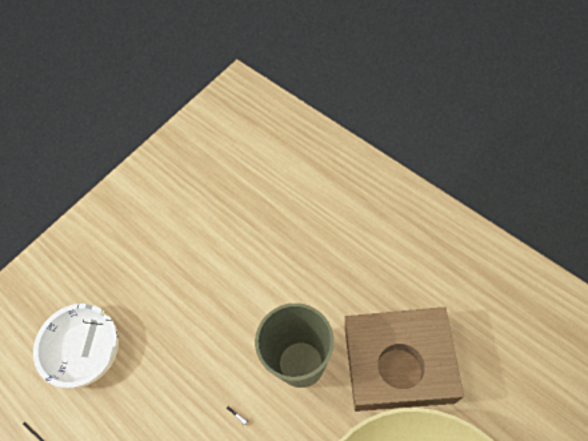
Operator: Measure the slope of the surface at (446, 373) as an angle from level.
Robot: About 0°
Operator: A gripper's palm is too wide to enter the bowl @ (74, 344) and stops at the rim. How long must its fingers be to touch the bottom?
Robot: About 2.1 cm
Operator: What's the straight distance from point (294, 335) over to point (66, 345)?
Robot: About 24.1 cm
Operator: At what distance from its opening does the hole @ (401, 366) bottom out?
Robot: About 2.3 cm
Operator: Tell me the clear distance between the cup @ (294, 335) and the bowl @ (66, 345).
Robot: About 15.6 cm
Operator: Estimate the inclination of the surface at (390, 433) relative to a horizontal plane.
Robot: About 50°
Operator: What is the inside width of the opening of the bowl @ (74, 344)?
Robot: About 7.6 cm
